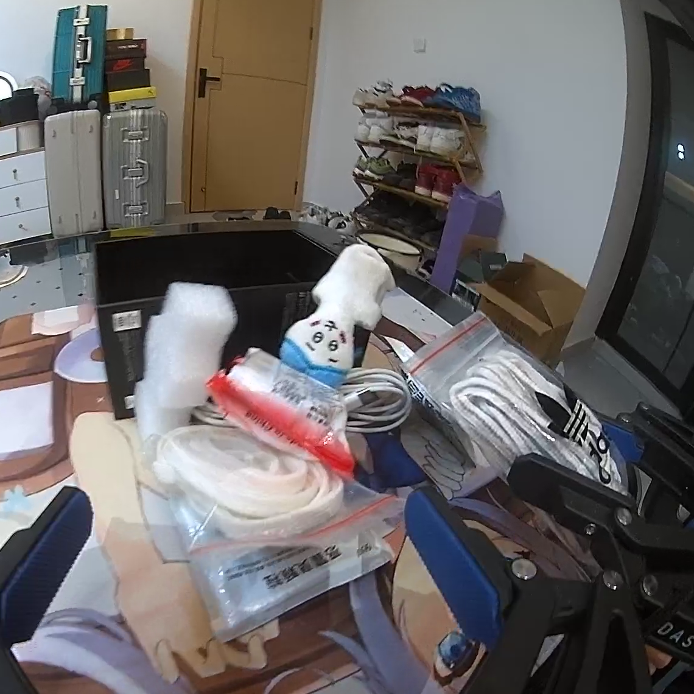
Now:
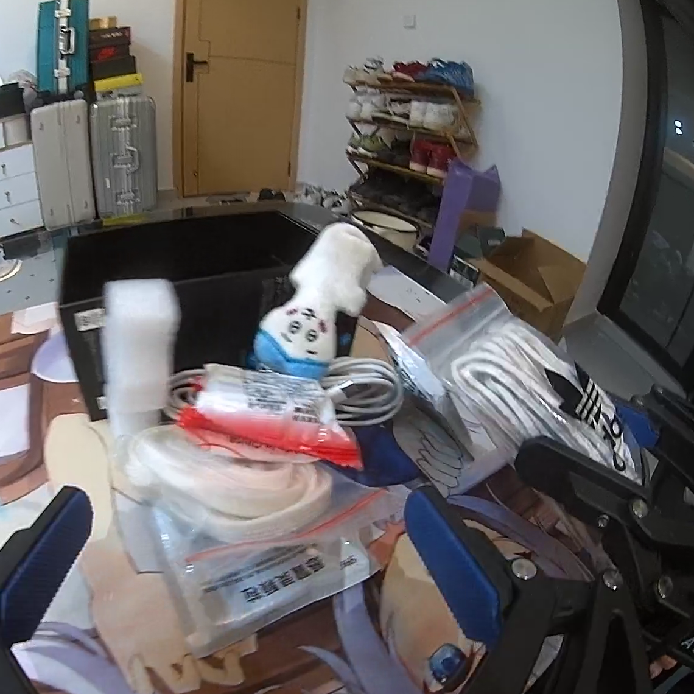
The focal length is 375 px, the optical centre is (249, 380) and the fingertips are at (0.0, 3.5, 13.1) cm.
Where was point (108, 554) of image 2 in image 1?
[134, 545]
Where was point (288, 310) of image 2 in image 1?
[312, 321]
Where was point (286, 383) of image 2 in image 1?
[310, 388]
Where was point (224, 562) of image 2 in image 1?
[246, 553]
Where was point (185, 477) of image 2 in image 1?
[205, 477]
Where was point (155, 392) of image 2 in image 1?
[200, 389]
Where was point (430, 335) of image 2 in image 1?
[436, 356]
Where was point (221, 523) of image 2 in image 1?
[238, 521]
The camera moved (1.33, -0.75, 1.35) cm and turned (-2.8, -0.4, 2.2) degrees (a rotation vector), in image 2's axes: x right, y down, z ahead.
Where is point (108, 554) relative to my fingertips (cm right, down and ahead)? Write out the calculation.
In image 1: (134, 545)
Lens distortion: too large to triangulate
Depth ~ 14.1 cm
Right of the camera ~ -6.1 cm
Down from the camera ~ 7.5 cm
From the fingertips = (right, down, depth) - fingertips = (-6.1, 7.5, 14.1) - (0.0, 3.5, 13.1) = (-6.1, 4.0, 1.0) cm
Is that point where the fingertips would close? no
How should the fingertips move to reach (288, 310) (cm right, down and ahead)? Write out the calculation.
In image 1: (312, 321)
Lens distortion: small
With the camera's turn undone = (312, 321) rotated by (2.8, 0.4, -2.2) degrees = (313, 300)
Parallax in x = 313 - 288 = 25 px
Pixels from centre = 313 - 249 = 64 px
Depth = (focal length * move right - pixels from centre * move ahead) / parallax = (375 * 1.33 - 64 * 1.35) / 25 = (498.75 - 86.4) / 25 = 412.35 / 25 = 16.5 cm
Right of the camera = (x - centre x) * depth / focal length = (288 - 249) * 16.5 / 375 = 1.7 cm
Down from the camera = (y - centre y) * depth / focal length = (310 - 380) * 16.5 / 375 = -3.1 cm
From the fingertips = (right, down, depth) - fingertips = (1.7, -3.1, 16.5) - (0.0, 3.5, 13.1) = (1.7, -6.6, 3.4) cm
Is that point where the fingertips would close? no
